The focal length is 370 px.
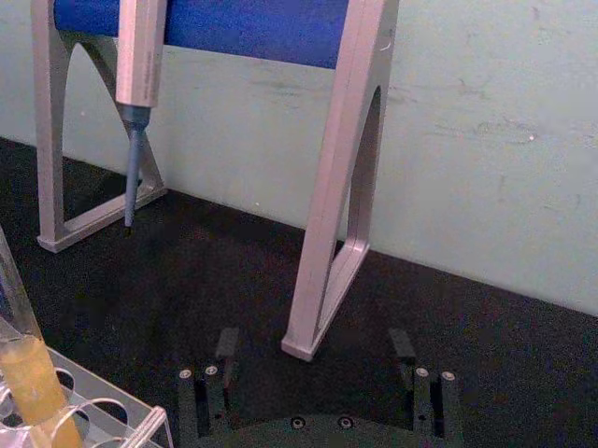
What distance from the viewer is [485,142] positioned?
1.063 ft

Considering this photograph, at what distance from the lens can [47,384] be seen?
174 millimetres

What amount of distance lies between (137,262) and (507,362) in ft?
1.14

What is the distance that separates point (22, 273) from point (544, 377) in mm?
461

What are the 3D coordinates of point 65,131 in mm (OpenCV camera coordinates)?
(-348, -141, 549)

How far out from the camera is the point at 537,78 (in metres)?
0.29

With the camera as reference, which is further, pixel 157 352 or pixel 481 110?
pixel 481 110

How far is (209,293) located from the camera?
339 millimetres

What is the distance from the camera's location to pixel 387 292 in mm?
354

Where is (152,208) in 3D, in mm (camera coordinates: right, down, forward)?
(-180, -20, 459)

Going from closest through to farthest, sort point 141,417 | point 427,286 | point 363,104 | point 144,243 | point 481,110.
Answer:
point 141,417, point 363,104, point 481,110, point 427,286, point 144,243

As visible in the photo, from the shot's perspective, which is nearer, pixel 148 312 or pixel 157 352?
pixel 157 352

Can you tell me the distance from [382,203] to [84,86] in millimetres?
426

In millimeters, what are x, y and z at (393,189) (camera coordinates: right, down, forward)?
(100, -35, 377)

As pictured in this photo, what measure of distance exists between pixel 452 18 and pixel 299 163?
0.20 m

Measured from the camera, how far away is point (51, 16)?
12.01 inches

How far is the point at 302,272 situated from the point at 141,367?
5.45 inches

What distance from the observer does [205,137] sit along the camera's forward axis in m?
0.45

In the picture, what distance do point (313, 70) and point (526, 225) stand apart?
0.823ft

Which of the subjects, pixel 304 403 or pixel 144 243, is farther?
pixel 144 243

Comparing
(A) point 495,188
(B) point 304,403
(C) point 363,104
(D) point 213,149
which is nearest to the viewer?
(C) point 363,104

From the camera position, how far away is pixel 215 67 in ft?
1.32

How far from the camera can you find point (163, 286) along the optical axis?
34.3 cm
